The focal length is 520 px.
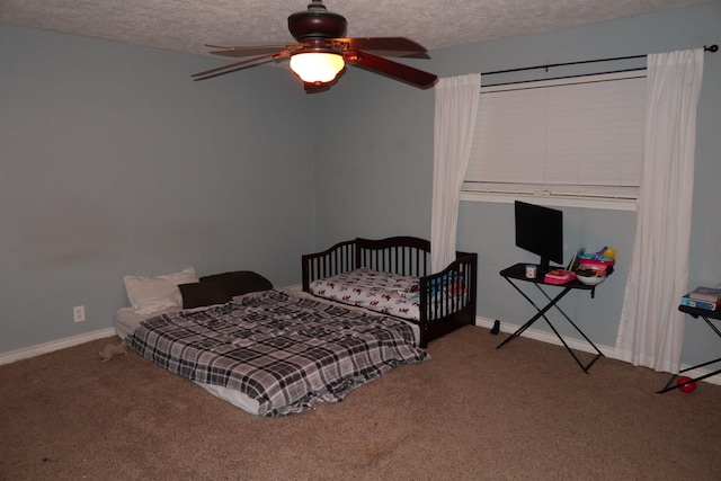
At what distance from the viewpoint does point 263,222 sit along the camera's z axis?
5320 millimetres

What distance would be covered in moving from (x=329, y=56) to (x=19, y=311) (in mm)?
3118

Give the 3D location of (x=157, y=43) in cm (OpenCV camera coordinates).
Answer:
(-163, -158, 413)

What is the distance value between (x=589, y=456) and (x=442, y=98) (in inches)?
117

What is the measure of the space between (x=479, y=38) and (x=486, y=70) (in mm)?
279

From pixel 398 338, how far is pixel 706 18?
9.35ft

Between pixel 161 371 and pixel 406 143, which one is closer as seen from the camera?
pixel 161 371

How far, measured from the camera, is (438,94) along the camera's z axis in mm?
4434

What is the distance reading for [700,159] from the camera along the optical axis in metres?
3.31

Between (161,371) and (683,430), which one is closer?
(683,430)

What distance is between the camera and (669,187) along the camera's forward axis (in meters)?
3.34

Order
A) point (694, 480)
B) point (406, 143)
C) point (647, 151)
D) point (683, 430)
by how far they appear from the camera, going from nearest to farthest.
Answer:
point (694, 480) < point (683, 430) < point (647, 151) < point (406, 143)

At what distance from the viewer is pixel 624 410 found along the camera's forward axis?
9.95 feet

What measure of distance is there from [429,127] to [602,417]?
275 cm

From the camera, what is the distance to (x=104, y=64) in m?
4.07

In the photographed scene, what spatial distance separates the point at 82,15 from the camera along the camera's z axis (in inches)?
133

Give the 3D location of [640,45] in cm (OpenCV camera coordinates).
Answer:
(188, -131, 347)

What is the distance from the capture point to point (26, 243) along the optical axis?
379cm

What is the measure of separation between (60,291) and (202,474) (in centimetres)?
233

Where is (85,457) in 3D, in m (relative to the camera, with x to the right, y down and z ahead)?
(-1.38, 1.09, 2.58)

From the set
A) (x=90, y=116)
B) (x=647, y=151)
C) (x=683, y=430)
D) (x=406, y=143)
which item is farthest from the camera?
(x=406, y=143)

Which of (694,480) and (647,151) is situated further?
(647,151)

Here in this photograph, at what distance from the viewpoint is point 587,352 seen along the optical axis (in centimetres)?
391
